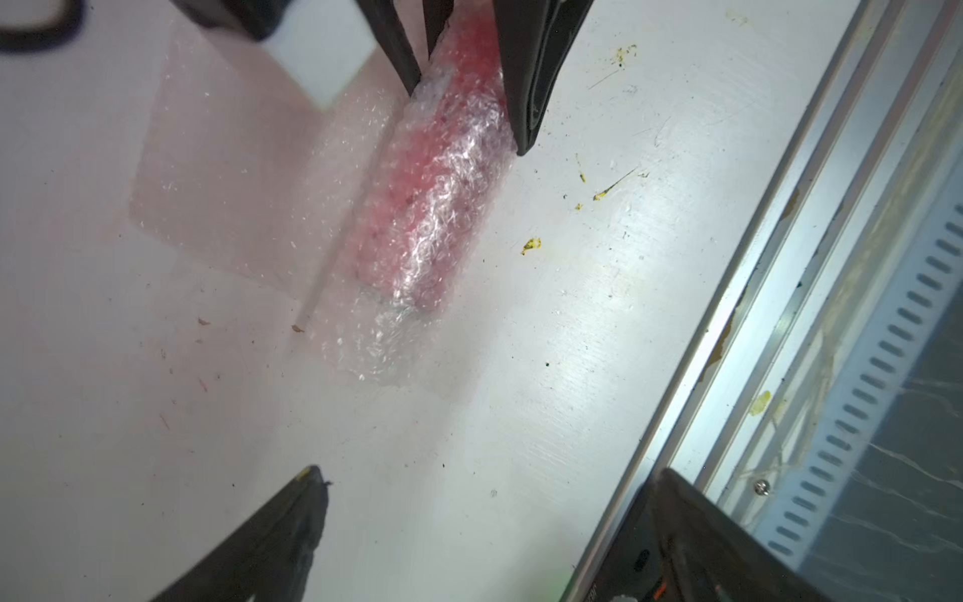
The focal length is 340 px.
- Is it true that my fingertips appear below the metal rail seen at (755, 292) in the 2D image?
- yes
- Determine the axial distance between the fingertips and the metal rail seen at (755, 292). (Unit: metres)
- about 0.128 m
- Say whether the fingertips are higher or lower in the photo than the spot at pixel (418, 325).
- lower
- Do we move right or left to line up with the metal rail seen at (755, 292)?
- right
